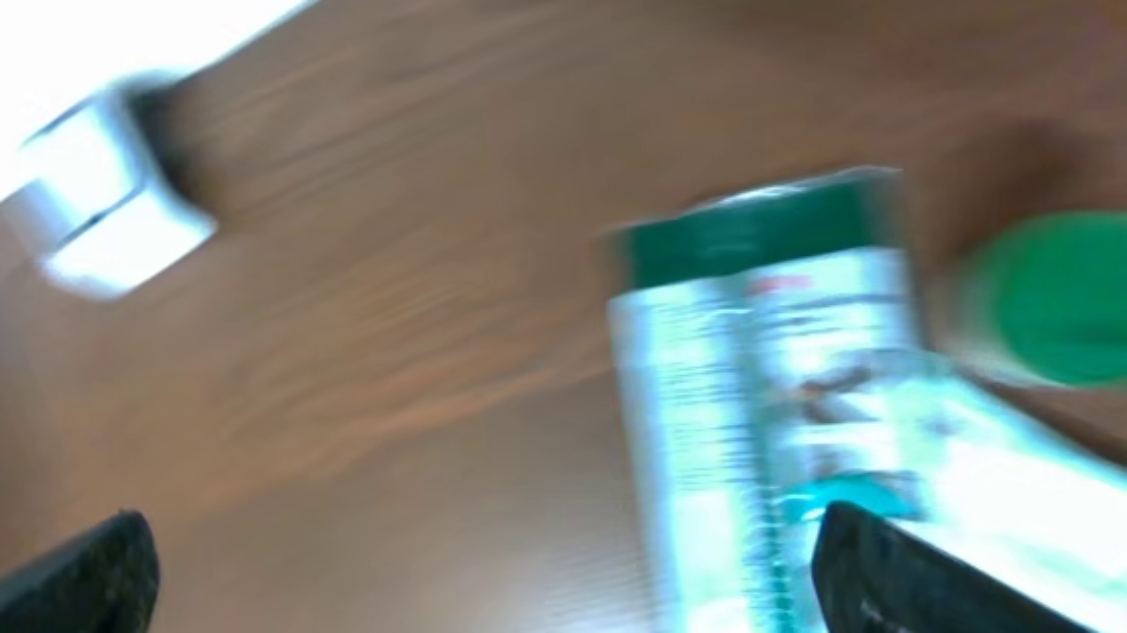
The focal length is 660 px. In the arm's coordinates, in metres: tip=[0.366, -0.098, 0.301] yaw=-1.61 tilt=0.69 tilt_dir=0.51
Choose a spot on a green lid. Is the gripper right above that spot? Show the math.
Green lid: at (1052, 273)
Spot straight below the gripper: (690, 457)
Offset right in the image ≈ 0.148 m
Offset up in the image ≈ 0.079 m
Image right, in the arm's axes = (cos(yaw), sin(yaw)) = (cos(-1.61), sin(-1.61)) = (-0.039, -0.999)
Image up, in the arm's axes = (-sin(yaw), cos(yaw)) = (0.999, -0.039)
Move = offset right * image right + offset up * image up = 0.148 * (-0.039, -0.999) + 0.079 * (0.999, -0.039) = (0.073, -0.151) m
Target = tip + move = (0.366, -0.098) + (0.073, -0.151) = (0.439, -0.249) m
Length of the move = sqrt(0.073^2 + (-0.151)^2) = 0.168 m
Lined up (within 0.02 m)? 0.168 >= 0.02, so no
